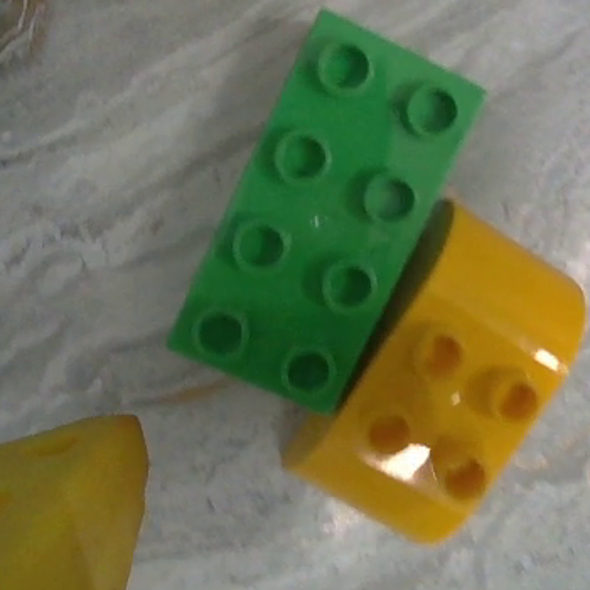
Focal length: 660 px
If the photo were rotated 90 degrees counterclockwise, would the green brick at (370, 123) appear below or above the yellow brick at (474, 356)?
below
Suppose the yellow brick at (474, 356) is dragged straight away from the green brick at (370, 123). Which way does it move in the camera's view, left or right?
right
